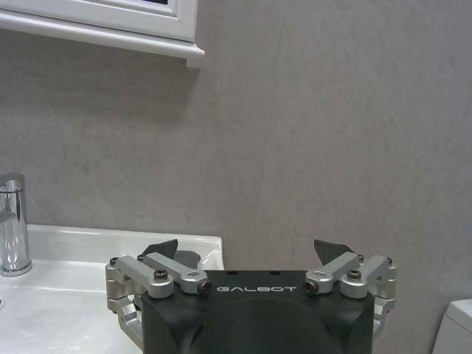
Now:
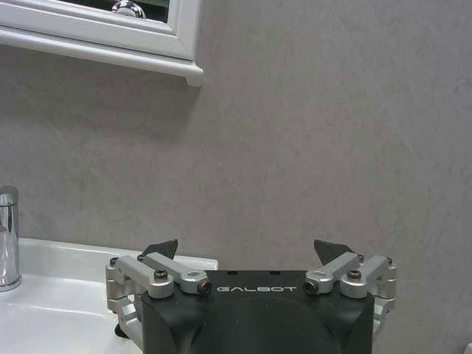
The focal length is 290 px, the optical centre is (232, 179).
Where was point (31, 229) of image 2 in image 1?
[36, 215]
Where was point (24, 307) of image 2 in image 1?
[39, 288]
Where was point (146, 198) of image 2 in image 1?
[149, 180]
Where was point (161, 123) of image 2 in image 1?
[161, 106]
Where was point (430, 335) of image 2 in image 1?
[417, 298]
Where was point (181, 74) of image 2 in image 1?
[181, 55]
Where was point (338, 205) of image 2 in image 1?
[333, 180]
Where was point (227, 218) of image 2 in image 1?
[228, 197]
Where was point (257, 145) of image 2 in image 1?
[256, 125]
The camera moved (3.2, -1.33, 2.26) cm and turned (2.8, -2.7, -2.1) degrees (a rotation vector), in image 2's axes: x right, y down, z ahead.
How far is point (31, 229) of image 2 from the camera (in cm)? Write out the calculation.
Match in image 1: (36, 215)
Lens distortion: small
With the camera's turn undone = (36, 215) rotated by (-2.8, 2.7, 2.1) degrees = (53, 221)
Parallax in x = 53 - 31 = 22 px
Pixels from centre = 53 - 232 = -179 px
Depth = (focal length · move right - pixels from centre · move ahead) / parallax = (290 · 3.2 - (-179) · 2.26) / 22 = (928 - (-404.54)) / 22 = 1332.54 / 22 = 60.6 cm
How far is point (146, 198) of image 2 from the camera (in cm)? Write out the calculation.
Match in image 1: (149, 180)
Lens distortion: small
With the camera's turn undone = (149, 180) rotated by (-2.8, 2.7, 2.1) degrees = (163, 191)
Parallax in x = 163 - 146 = 17 px
Pixels from centre = 163 - 232 = -69 px
Depth = (focal length · move right - pixels from centre · move ahead) / parallax = (290 · 3.2 - (-69) · 2.26) / 17 = (928 - (-155.94)) / 17 = 1083.94 / 17 = 63.8 cm
